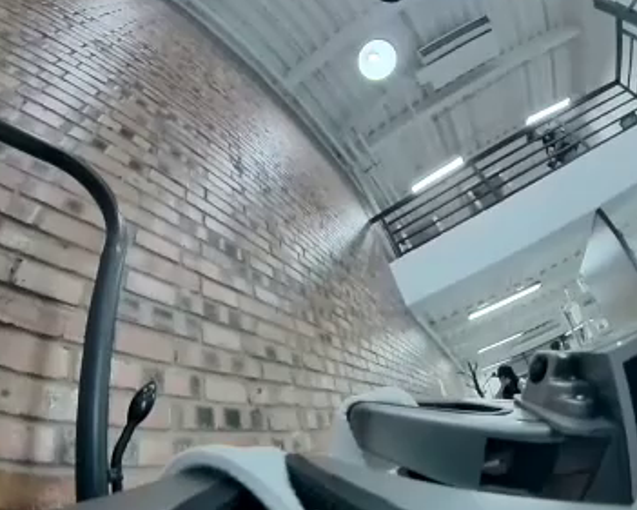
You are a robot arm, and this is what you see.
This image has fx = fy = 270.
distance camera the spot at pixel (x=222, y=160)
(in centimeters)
Depth: 107.4 centimeters.
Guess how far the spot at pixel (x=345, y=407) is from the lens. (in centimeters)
Somewhere near 14.5 centimeters.
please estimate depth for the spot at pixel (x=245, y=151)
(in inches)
Looks like 53.4 inches.
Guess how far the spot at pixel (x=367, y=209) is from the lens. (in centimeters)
Somewhere near 460.4 centimeters.
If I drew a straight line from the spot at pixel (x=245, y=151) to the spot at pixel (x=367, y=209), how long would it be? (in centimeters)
They're about 345.8 centimeters apart.
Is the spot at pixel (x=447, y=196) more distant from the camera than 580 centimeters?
no
